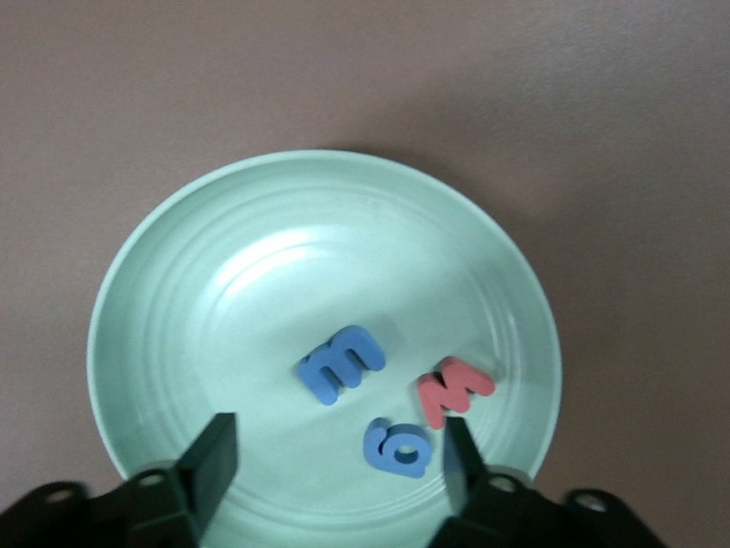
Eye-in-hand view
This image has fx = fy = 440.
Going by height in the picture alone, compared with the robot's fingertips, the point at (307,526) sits lower.
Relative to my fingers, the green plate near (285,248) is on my left.
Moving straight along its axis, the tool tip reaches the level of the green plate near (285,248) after 1.5 inches.
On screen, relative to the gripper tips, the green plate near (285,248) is higher.
